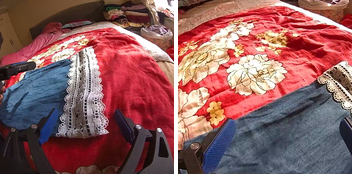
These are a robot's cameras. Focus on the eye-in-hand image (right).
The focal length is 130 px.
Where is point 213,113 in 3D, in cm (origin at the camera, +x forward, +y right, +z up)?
(19.3, -8.4, -4.2)

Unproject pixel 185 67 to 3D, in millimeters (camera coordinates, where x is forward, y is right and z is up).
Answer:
(278, -202, 46)

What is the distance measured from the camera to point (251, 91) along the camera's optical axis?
0.217 m

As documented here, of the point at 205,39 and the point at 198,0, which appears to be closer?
the point at 205,39

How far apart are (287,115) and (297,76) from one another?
8.9 cm

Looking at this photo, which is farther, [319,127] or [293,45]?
[293,45]

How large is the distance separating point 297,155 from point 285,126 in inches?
1.64

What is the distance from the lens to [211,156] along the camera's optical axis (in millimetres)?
72

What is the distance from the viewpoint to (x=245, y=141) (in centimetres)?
15.3

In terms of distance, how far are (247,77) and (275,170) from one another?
0.534ft

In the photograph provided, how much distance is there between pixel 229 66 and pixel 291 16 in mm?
333

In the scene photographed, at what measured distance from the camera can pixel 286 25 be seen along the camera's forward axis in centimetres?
37.3

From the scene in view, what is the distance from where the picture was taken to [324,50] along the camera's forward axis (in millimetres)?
244

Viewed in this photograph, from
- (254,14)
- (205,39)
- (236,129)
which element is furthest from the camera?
(254,14)

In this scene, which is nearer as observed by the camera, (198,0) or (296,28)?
(296,28)

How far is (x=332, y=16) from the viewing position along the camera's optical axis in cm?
106.5

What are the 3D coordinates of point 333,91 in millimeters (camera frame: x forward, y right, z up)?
(176, 103, -7)

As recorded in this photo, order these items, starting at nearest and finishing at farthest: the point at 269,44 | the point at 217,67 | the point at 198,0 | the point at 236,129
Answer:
the point at 236,129
the point at 217,67
the point at 269,44
the point at 198,0

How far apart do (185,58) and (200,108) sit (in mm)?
194

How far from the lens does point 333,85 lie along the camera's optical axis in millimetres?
179

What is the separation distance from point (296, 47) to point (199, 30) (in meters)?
0.411

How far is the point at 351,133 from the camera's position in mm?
77

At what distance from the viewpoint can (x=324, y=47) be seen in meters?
0.251
